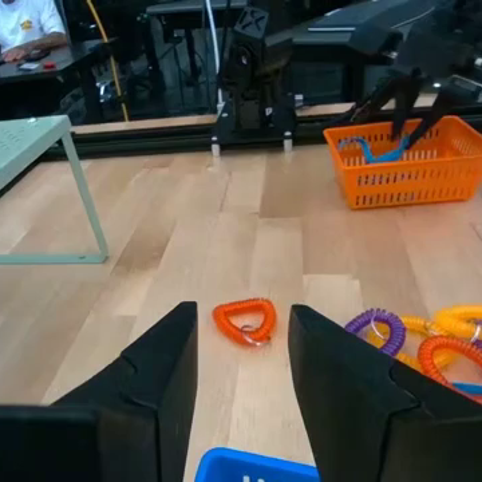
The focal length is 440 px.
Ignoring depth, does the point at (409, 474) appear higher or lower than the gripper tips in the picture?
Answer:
lower
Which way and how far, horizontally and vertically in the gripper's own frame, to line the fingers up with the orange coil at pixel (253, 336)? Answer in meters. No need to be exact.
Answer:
0.03 to the right, 0.13 down
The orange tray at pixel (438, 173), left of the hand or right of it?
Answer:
right
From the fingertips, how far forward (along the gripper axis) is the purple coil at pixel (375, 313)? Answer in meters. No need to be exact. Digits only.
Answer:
0.19
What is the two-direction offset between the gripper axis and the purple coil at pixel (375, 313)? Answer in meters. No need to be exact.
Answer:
0.12 to the right, 0.10 down
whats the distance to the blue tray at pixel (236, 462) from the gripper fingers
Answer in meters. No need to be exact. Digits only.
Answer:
0.13
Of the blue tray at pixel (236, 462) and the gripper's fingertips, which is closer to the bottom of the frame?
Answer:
the blue tray at pixel (236, 462)
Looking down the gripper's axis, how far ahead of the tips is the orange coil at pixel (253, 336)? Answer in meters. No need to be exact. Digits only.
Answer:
0.20
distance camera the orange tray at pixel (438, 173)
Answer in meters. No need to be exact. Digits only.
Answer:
0.44
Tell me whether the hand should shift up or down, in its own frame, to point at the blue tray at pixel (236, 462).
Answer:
down
